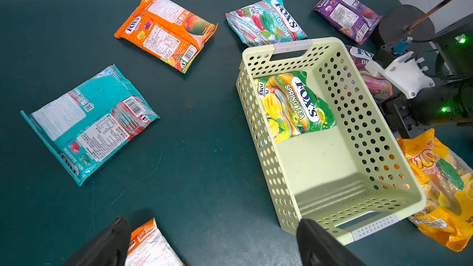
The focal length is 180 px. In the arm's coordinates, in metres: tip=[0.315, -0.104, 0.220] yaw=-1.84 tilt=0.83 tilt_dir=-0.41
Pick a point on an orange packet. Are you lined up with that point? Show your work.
Orange packet: at (154, 258)
Where the gripper would land if it went straight down: (194, 208)
Error right in the picture ≈ -0.051 m
Error up in the picture ≈ -0.058 m
Picture right, in the arm's axes = (cos(yaw), sin(yaw)) = (cos(-1.84), sin(-1.84)) = (-0.266, -0.964)
Picture up, in the arm's axes = (-sin(yaw), cos(yaw)) = (0.964, -0.266)
Move = error right × picture right + error up × picture up = -0.051 × (-0.266, -0.964) + (-0.058) × (0.964, -0.266) = (-0.042, 0.065) m
Target = tip + move = (0.315, -0.104) + (-0.042, 0.065) = (0.273, -0.039) m
Distance to move = √((-0.042)² + 0.065²) = 0.077 m
Lined up (within 0.02 m)? 0.077 ≥ 0.02, so no
